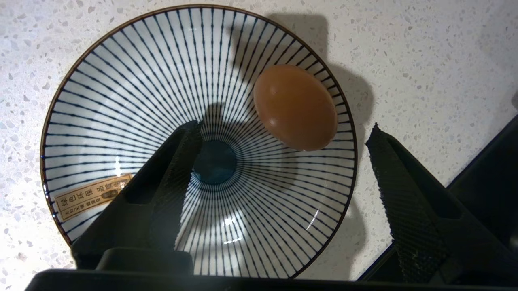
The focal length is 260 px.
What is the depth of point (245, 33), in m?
0.156
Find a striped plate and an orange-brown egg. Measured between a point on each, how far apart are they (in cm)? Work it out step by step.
Striped plate: at (121, 101), depth ≈ 15.5 cm
Orange-brown egg: at (295, 107), depth ≈ 14.9 cm
Gap in the image plane ≈ 10.3 cm
Depth gap = 15.5 - 14.9 = 0.6 cm
Straight-line distance = sqrt(gap in the image plane^2 + depth gap^2) = sqrt(10.3^2 + 0.6^2) = 10.3 cm
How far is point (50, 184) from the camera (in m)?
0.141
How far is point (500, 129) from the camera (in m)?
0.227
